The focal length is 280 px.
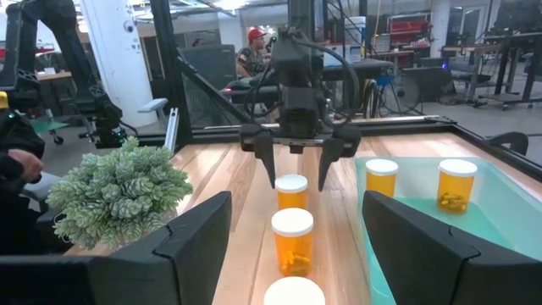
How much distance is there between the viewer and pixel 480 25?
11.244ft

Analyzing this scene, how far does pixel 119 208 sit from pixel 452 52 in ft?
14.558

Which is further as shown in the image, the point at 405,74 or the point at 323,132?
the point at 405,74

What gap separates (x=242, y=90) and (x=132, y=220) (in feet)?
3.147

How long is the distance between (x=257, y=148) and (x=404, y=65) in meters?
3.810

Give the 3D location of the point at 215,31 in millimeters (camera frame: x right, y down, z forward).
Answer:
(-560, -1229, 2759)

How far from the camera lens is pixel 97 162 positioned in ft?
1.054

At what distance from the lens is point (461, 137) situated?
0.682 metres

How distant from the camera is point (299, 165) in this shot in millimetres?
594

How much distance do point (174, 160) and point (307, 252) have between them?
48.7 centimetres

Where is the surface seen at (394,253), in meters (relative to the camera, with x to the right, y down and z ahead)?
(0.038, 0.030, 0.083)

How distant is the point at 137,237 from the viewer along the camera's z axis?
305 millimetres

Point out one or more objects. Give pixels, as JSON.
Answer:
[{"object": "seated person", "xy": [252, 52]}]

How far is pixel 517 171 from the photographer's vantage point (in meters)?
0.515

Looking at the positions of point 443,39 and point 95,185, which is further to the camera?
point 443,39

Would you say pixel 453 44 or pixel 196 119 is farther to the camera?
pixel 453 44

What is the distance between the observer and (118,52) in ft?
10.829

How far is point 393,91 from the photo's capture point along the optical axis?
329.8 cm
